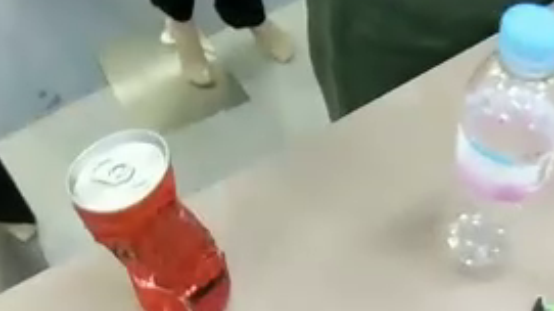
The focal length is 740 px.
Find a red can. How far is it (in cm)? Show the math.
Pixel: (121, 181)
Edge pixels: (115, 253), (192, 213)
Size in pixels = √((192 − 115)² + (253 − 213)²) = 87 px
True size ≈ 4.2 cm
Depth = focal length × true size / size in pixels = 740 × 4.2 / 87 = 35.7 cm
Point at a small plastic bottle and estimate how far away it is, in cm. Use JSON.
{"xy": [512, 119], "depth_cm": 32.6}
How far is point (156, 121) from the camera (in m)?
1.74
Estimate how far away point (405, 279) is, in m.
0.42
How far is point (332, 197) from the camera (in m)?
0.47
